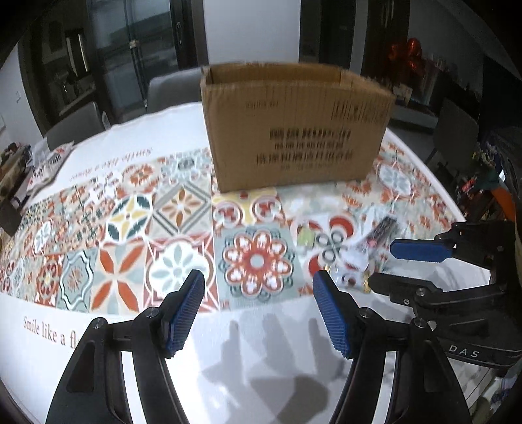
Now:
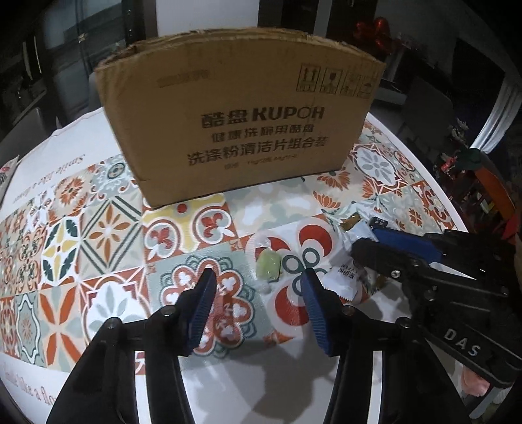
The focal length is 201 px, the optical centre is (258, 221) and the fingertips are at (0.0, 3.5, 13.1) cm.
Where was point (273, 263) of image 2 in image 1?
[309, 237]
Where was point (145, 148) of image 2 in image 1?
[229, 148]
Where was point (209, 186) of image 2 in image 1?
[266, 181]
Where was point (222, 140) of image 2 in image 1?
[281, 148]
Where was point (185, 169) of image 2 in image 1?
[253, 166]
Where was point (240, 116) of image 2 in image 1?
[294, 132]
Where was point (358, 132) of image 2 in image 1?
[376, 151]
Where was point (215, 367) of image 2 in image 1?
[259, 308]
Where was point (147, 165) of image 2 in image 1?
[228, 161]
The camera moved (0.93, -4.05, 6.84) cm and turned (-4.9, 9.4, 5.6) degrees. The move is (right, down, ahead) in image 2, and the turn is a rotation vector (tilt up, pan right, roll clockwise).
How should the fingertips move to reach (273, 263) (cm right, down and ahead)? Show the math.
Same point in image 1: (309, 237)
Lens distortion: small
Without the rotation = (309, 237) rotated by (4.9, -9.4, -5.6) degrees = (275, 216)
Parallax in y = 216 - 263 = -47 px
Pixels from centre = 216 - 221 = -5 px
Depth = (focal length * move down - pixels from centre * move ahead) / parallax = (201 * (-4.05) - (-5) * 6.84) / (-47) = (-814.05 - (-34.2)) / (-47) = -779.85 / (-47) = 16.6 cm
Right of the camera = (x - centre x) * depth / focal length = (273 - 258) * 16.6 / 201 = 1.2 cm
Down from the camera = (y - centre y) * depth / focal length = (263 - 221) * 16.6 / 201 = 3.5 cm
From the fingertips = (right, down, depth) - fingertips = (1.2, 3.5, 16.6) - (0.0, 3.5, 13.1) = (1.2, 0.0, 3.5) cm
Would the fingertips close on that exact spot? no
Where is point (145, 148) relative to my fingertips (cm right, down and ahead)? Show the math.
Same point in image 1: (229, 148)
Lens distortion: too large to triangulate
Depth by eye ~ 12.5 cm
Right of the camera ~ -8.4 cm
Down from the camera ~ -5.5 cm
From the fingertips = (right, down, depth) - fingertips = (-8.4, -5.5, 12.5) - (0.0, 3.5, 13.1) = (-8.4, -9.0, -0.6) cm
Would the fingertips close on that exact spot? no
